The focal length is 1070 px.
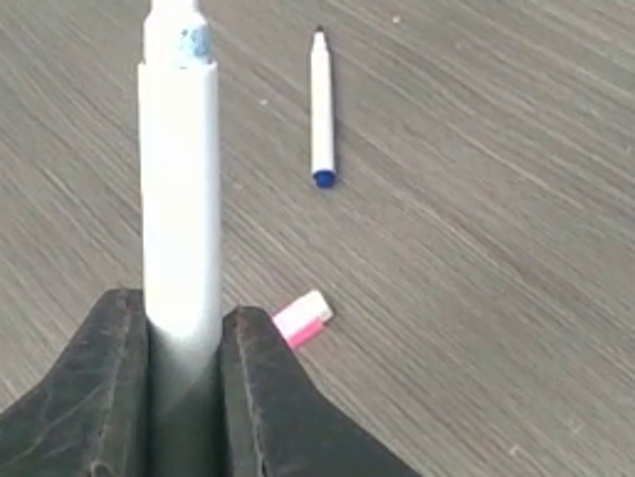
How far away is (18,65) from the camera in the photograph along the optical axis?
1.915ft

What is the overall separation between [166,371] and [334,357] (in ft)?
1.036

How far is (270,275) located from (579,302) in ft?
0.426

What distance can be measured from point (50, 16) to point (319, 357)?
10.81 inches

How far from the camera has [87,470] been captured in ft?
0.283

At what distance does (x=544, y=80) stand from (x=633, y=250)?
8.7 centimetres

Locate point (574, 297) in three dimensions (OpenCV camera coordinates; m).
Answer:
(0.095, 0.022, 0.417)

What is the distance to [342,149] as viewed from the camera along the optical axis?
1.581 feet

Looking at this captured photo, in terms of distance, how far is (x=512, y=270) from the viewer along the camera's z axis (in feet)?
1.412

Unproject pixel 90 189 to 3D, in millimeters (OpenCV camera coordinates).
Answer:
(-114, -25, 526)

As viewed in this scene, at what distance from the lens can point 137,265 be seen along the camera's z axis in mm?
496

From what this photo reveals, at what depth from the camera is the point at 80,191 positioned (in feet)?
1.731

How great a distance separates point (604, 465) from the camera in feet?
1.269

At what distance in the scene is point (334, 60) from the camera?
19.92 inches

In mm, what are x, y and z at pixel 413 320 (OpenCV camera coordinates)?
(37, 32, 435)

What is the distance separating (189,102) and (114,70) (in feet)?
1.486

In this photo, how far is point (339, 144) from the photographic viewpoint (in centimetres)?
48.5
